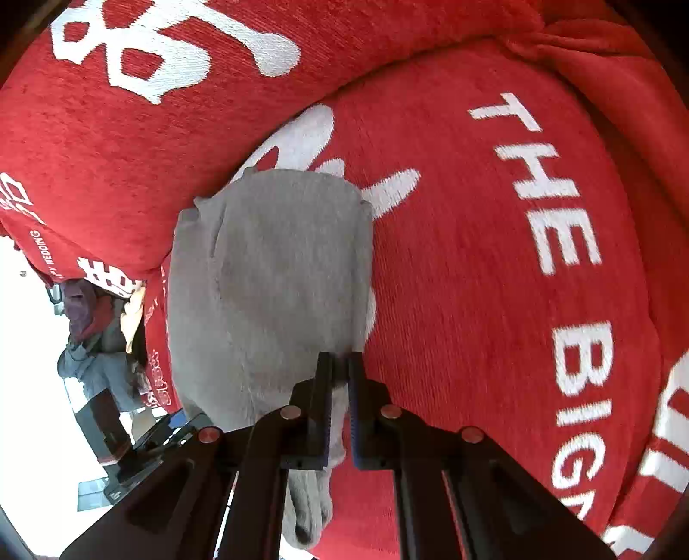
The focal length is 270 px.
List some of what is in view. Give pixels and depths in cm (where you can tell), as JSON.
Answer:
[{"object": "red backrest cushion", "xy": [130, 129]}, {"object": "garment", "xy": [267, 268], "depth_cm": 15.1}, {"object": "dark box", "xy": [103, 434]}]

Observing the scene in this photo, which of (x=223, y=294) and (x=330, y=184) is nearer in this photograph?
(x=330, y=184)

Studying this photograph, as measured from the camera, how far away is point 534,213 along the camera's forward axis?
0.299 feet

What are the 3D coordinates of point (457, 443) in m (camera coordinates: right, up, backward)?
(0.036, -0.045, -0.065)

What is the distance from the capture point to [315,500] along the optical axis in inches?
5.30

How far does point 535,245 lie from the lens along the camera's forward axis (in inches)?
3.61

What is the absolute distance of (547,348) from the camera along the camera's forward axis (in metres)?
0.087

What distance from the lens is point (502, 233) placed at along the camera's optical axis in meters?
0.100

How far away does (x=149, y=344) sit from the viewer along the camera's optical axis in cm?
70.6

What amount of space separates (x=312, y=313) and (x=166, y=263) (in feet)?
1.625

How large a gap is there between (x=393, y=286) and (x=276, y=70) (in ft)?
0.470

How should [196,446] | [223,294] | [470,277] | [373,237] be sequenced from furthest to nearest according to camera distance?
[223,294]
[373,237]
[470,277]
[196,446]

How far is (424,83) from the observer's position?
0.119 m

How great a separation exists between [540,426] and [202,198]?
0.339 m

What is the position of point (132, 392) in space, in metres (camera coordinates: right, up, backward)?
(-0.854, -0.409, -0.801)

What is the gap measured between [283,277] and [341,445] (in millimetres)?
107

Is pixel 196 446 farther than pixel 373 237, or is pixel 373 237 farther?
pixel 373 237

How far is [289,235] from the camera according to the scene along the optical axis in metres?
0.143
